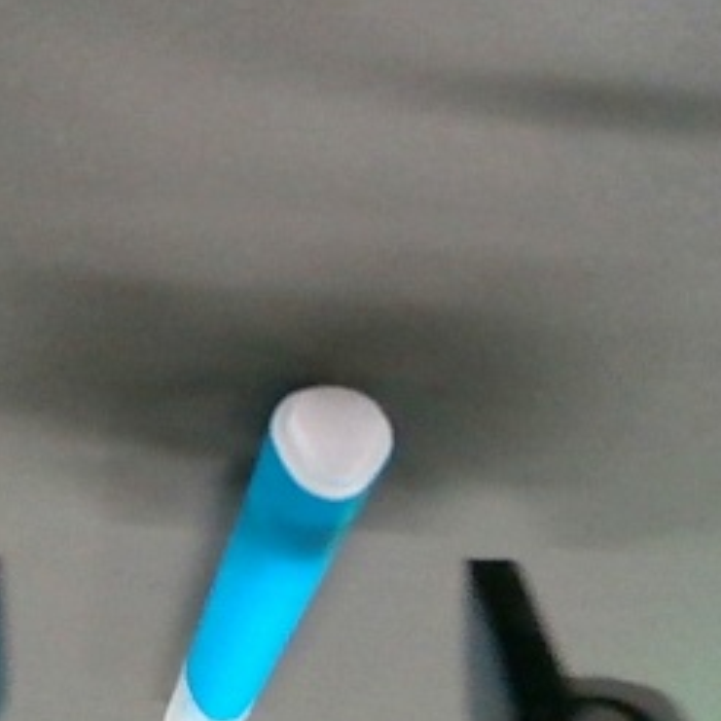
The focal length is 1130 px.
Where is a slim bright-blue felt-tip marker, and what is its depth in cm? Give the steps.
Position in the image: (275, 573)
Edge pixels: (222, 555), (310, 602)
Apparent size = √((310 − 222)² + (602 − 555)²) = 100 px
Actual size ≈ 1.4 cm
Depth = focal length × actual size / apparent size = 1130 × 1.4 / 100 = 15.8 cm
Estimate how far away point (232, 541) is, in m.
0.159
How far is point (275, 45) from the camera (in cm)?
10.1
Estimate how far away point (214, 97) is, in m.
0.106
